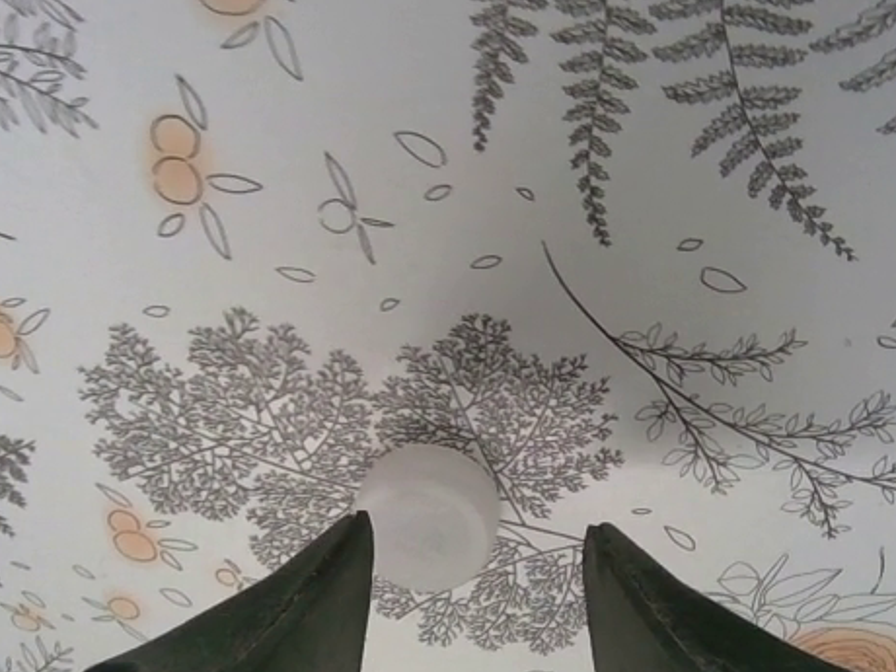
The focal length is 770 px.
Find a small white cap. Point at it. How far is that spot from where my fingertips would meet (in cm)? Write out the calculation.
Where the fingertips would meet: pixel (475, 535), depth ≈ 14.9 cm
Small white cap: pixel (431, 503), depth ≈ 16.3 cm
Forward = object depth − fingertip depth = 16.3 − 14.9 = 1.4 cm
Right of the fingertips ≈ -1.0 cm
Down from the fingertips ≈ -0.5 cm
Total distance = √(forward² + right² + down²) = √(1.4² + (-1.0)² + (-0.5)²) = 1.8 cm
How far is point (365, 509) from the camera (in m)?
0.169
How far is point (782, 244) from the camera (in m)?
0.136
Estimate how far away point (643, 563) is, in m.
0.115
